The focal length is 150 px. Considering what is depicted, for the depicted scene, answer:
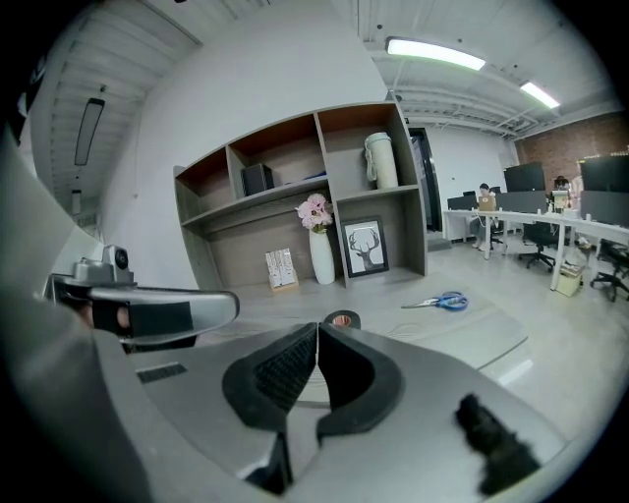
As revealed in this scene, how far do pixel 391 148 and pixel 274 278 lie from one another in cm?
60.2

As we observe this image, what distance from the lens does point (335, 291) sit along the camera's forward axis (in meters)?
0.448

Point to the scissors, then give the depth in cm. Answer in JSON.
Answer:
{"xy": [439, 303], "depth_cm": 26.0}

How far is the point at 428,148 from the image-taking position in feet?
7.816

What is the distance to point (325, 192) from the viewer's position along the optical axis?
0.493 metres

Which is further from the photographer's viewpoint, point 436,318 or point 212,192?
point 212,192

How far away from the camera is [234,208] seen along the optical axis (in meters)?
0.491

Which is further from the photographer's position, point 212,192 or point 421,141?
point 421,141

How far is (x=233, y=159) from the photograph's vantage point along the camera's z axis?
421 millimetres

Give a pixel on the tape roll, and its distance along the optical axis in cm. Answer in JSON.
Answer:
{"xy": [343, 319], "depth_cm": 29.0}

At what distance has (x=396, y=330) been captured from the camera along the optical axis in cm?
23.9

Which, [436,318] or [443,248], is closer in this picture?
[436,318]

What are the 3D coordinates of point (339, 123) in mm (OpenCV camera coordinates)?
(73, -434, 407)

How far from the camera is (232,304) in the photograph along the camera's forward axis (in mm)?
101

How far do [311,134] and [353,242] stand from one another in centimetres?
42.3

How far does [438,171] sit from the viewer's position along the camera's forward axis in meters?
2.434

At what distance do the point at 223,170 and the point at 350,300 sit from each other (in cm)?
71.3

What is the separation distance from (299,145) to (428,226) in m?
3.628

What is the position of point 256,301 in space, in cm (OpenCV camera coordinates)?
(-21.3, 17.2, 47.3)
